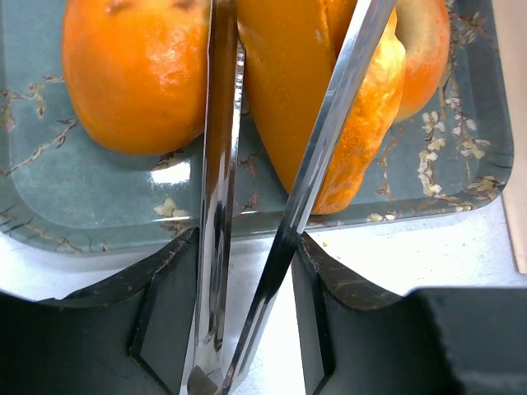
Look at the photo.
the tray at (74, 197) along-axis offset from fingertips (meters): 0.018
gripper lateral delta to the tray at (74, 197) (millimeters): 84 left
